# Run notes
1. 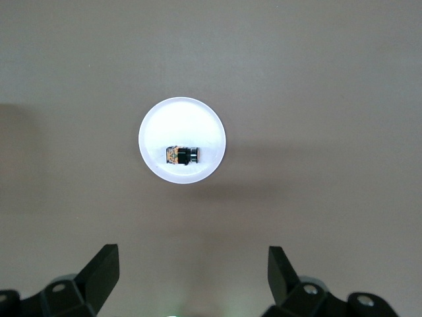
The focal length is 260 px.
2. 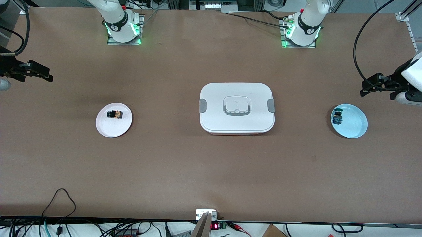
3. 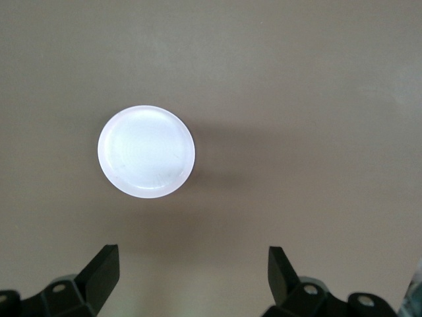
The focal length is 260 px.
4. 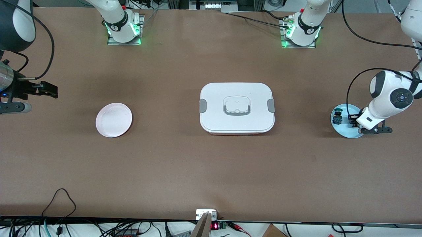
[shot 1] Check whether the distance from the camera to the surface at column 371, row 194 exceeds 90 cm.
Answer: No
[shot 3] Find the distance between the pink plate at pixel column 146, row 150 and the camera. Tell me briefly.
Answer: Maybe 51.1 cm.
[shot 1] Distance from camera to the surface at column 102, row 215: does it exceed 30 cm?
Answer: Yes
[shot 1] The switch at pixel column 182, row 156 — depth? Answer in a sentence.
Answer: The camera is 53.6 cm from the switch at pixel column 182, row 156.
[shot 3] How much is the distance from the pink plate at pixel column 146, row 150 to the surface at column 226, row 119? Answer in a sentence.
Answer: They're about 17.2 cm apart.
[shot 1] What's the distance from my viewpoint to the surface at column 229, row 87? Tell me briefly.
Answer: Estimated at 53.4 cm.
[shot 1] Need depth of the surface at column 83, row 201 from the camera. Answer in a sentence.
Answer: It's 59.9 cm away.
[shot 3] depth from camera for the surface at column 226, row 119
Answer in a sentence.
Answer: It's 51.4 cm away.
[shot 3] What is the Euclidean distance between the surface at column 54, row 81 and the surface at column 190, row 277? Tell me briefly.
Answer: Just about 49.9 cm.
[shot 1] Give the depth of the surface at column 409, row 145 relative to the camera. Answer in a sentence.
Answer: It's about 54.5 cm away.
